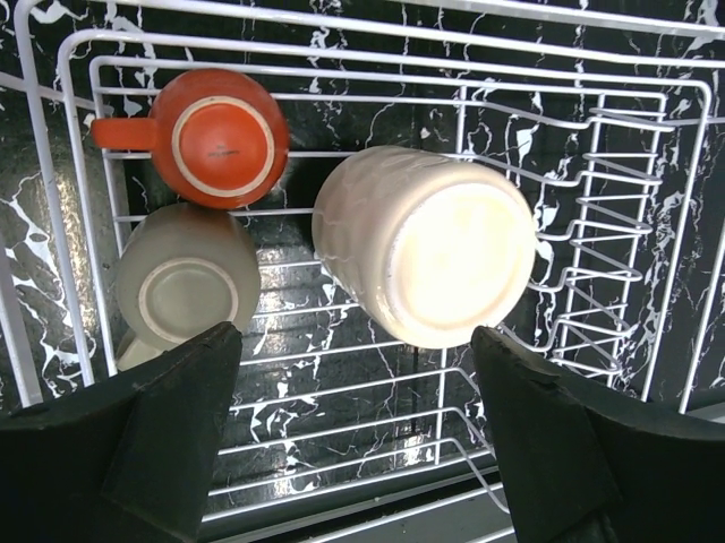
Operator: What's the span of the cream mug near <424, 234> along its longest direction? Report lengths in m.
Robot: 0.111
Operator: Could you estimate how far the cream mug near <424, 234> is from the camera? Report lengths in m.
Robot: 0.176
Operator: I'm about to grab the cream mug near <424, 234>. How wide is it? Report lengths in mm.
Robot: 77
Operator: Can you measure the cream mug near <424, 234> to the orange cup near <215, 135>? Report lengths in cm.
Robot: 8.9
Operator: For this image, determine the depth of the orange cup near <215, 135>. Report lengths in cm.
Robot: 16.9
